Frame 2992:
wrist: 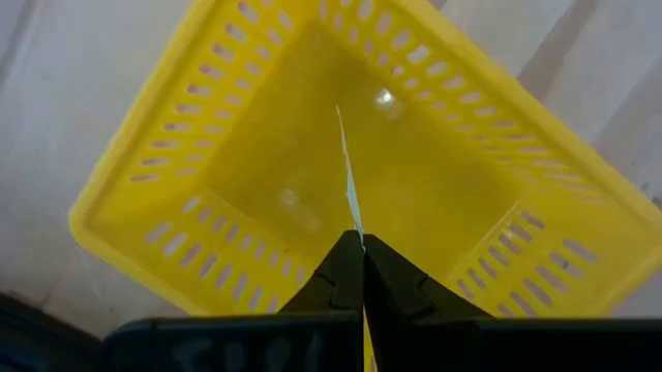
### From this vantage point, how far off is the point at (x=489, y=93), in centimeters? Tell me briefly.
Roughly 9 cm.

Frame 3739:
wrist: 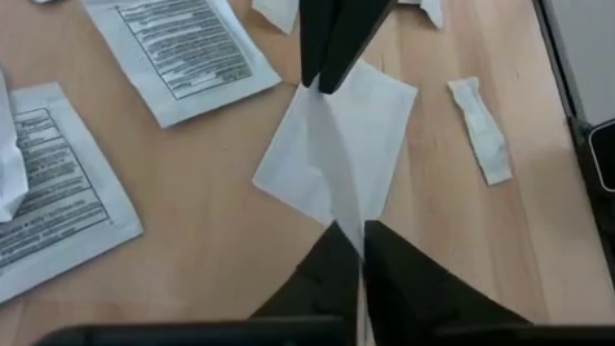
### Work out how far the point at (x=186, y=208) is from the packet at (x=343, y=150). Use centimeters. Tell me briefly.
roughly 7 cm

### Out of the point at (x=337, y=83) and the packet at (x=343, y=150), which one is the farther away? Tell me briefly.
The packet at (x=343, y=150).

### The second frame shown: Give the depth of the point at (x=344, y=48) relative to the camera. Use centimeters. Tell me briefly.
I'd estimate 10 cm.

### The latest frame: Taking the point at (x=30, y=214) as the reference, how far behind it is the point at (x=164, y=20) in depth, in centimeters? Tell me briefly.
Roughly 4 cm.

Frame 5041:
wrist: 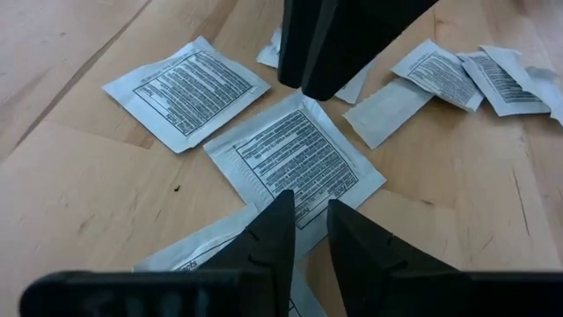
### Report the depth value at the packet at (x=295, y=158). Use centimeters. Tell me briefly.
12 cm, roughly.

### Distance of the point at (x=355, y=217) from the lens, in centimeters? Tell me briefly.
Approximately 9 cm.

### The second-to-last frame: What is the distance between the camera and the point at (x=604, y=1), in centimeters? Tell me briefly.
The camera is 195 cm from the point at (x=604, y=1).

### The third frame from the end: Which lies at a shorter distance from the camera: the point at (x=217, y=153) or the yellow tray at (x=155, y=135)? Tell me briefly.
That's the yellow tray at (x=155, y=135).

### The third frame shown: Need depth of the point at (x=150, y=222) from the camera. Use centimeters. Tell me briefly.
It's 10 cm away.

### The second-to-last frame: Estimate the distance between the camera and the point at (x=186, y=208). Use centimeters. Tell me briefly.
14 cm or so.

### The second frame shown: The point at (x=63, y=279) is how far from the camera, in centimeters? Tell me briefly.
About 12 cm from the camera.

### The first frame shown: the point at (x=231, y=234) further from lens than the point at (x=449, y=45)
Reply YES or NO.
YES.

